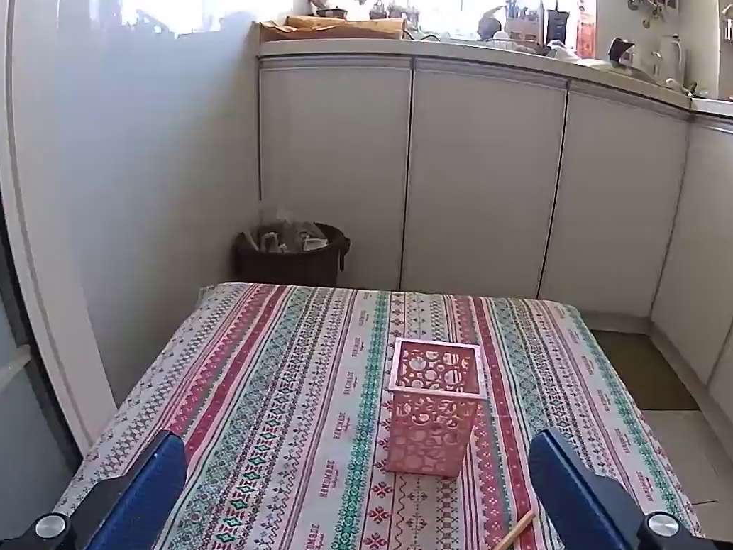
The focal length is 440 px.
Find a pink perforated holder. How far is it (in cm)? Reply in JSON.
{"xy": [418, 436], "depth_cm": 35.2}
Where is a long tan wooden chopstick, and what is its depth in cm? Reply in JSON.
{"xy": [501, 548], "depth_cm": 29.7}
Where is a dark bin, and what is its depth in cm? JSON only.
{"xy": [316, 266], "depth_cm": 96.6}
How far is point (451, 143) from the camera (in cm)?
102.9
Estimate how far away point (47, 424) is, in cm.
31.6
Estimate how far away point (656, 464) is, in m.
0.368
